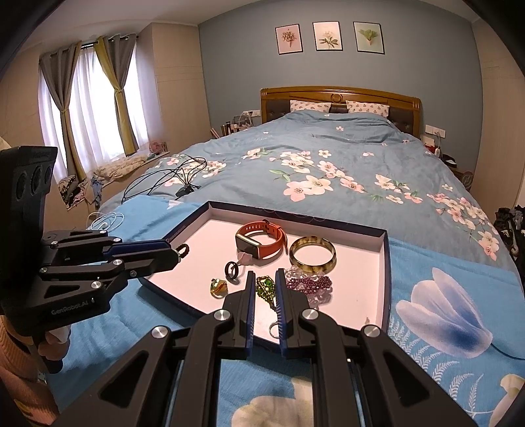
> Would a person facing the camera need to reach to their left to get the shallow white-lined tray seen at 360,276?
Yes.
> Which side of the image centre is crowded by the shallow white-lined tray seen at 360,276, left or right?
Right.
